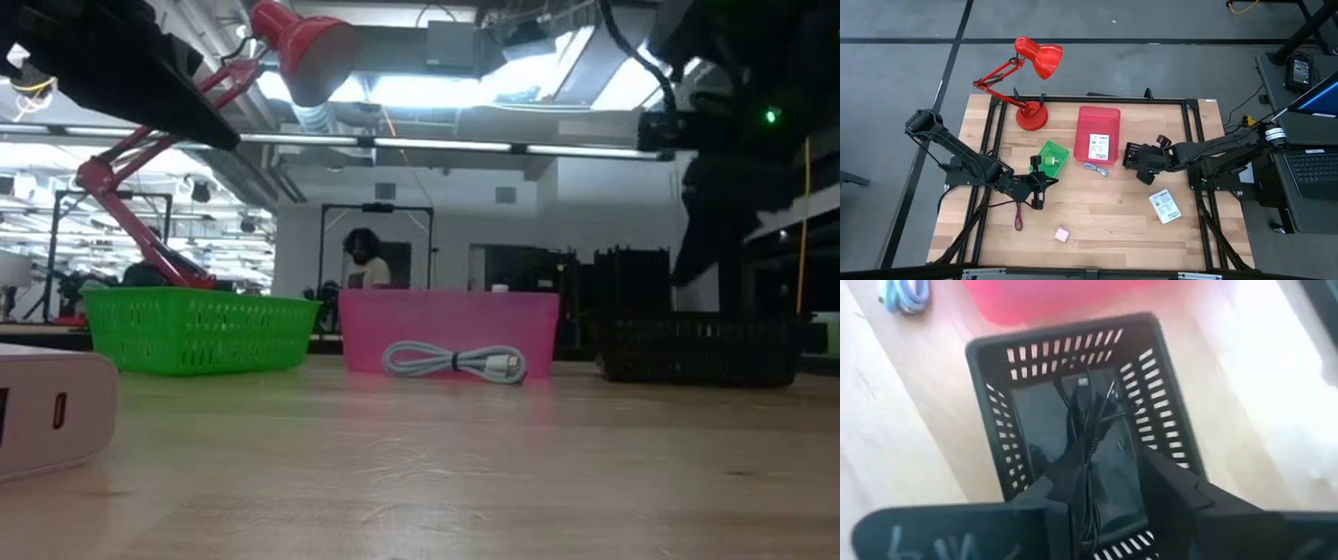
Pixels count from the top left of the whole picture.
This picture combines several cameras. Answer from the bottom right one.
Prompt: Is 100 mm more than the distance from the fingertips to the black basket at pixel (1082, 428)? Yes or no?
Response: Yes.

